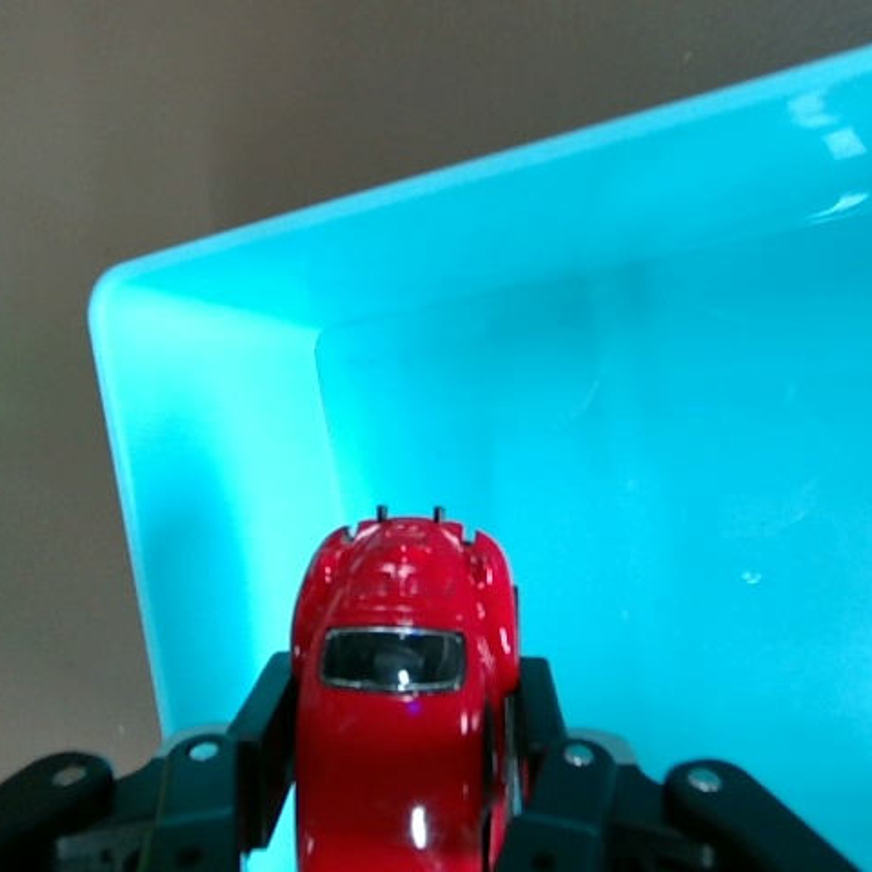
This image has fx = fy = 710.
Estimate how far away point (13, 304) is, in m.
0.318
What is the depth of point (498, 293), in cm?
24.5
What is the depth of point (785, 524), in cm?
22.4
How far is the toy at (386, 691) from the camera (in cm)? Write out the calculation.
True size ≈ 4.2 cm
Edge pixels: (298, 691), (515, 691)
Apparent size = 515 - 298 = 217 px
Distance = focal length * true size / apparent size = 710 * 4.2 / 217 = 13.7 cm
